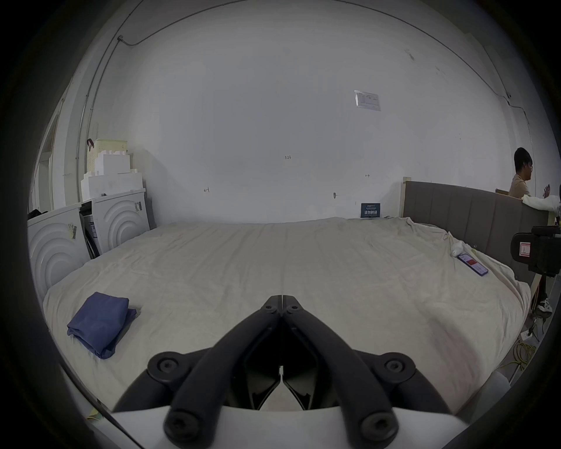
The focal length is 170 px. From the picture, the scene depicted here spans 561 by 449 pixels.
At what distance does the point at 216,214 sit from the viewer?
4.086ft

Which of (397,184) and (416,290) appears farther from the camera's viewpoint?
(397,184)

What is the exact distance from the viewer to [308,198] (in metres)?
1.187

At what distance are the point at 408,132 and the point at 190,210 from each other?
1.970m

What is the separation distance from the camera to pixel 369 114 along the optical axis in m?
0.988

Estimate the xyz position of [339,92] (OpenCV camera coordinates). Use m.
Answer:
(0.447, -1.018, 0.957)

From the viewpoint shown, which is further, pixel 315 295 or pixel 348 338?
pixel 315 295

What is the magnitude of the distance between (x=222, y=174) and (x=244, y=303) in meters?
1.038

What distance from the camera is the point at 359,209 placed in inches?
46.83

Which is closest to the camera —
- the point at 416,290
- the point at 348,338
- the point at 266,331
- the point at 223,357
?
the point at 223,357

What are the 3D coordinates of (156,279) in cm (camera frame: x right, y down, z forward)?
(-42.6, 18.6, 44.4)

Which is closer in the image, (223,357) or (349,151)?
(223,357)

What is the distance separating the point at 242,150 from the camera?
1.117m

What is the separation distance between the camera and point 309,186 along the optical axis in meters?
1.167

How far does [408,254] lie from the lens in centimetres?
53.9

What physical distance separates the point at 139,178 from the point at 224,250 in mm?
1189

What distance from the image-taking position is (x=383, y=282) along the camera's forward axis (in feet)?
1.362

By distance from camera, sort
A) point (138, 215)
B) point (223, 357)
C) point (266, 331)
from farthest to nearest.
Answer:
point (138, 215)
point (266, 331)
point (223, 357)

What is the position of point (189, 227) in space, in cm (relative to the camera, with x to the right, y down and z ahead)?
(-65.6, 2.0, 107.4)

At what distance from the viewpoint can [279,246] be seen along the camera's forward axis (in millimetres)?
715

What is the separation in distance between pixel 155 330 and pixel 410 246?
951 millimetres

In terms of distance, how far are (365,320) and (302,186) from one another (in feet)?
3.282

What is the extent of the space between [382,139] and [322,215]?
79.8 cm
